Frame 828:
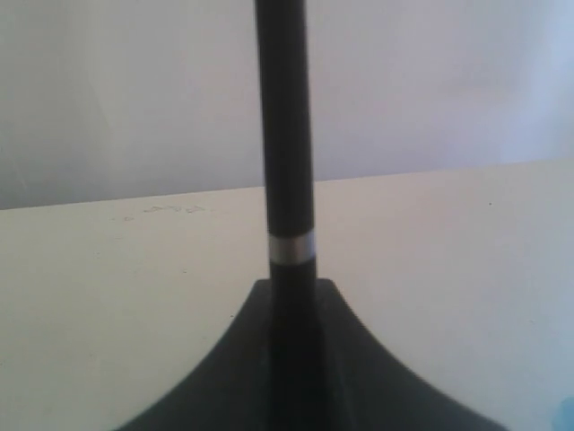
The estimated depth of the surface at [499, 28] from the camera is 49 cm.
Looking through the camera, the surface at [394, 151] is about 58 cm away.
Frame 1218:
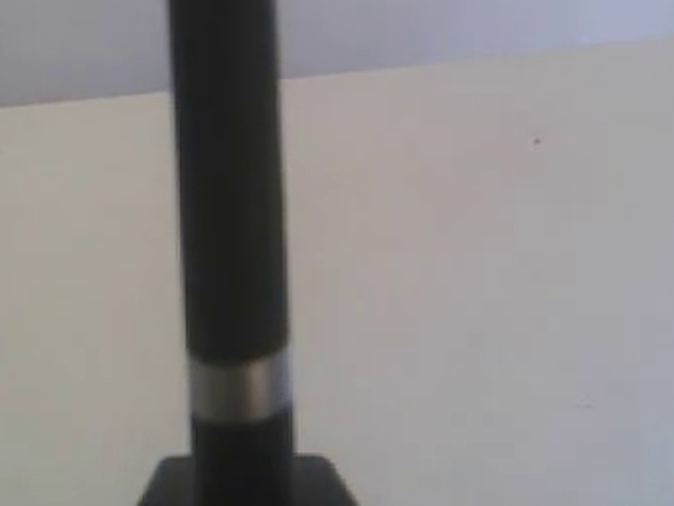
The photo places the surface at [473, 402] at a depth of 36 cm.
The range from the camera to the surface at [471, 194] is 44 cm.
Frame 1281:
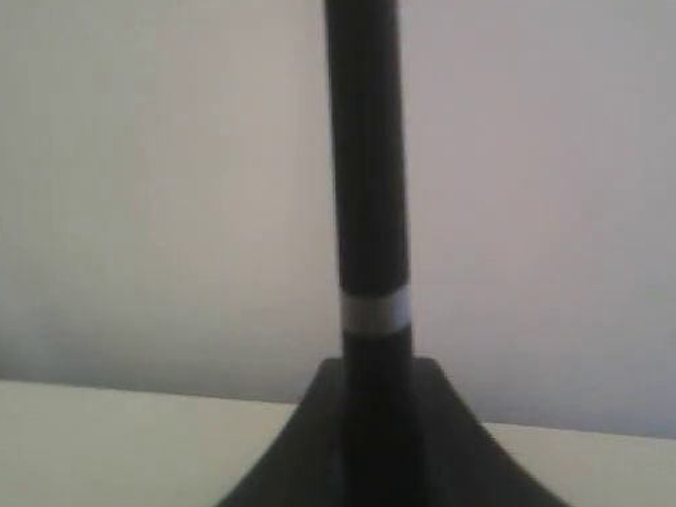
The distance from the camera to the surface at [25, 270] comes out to 87 cm.
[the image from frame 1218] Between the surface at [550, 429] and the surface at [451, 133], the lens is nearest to the surface at [550, 429].
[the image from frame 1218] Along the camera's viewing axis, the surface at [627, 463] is 34 cm out.
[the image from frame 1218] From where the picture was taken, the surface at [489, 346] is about 38 cm away.
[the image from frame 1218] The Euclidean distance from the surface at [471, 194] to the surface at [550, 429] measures 13 cm.
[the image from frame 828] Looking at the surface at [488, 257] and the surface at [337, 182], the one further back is the surface at [337, 182].
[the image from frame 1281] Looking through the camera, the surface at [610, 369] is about 60 cm away.
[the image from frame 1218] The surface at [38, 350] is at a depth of 37 cm.
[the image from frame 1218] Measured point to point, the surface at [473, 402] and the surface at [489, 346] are 3 cm apart.
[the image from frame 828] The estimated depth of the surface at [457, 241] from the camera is 42 cm.
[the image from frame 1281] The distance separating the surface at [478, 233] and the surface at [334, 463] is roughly 51 cm.
